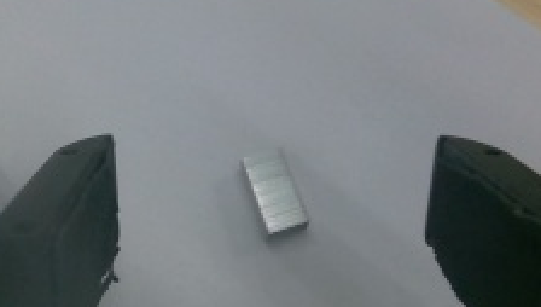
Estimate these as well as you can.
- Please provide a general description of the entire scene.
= A small, silver, rectangular object rests on a plain, pale surface. Dark parts of a gripper are visible at the left and right edges of the view. A small area of a tan colour appears in the upper right corner.
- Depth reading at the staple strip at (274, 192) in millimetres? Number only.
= 150
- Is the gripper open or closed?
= It is open.
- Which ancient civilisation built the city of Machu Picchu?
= The Inca civilisation
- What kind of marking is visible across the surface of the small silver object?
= Fine parallel lines
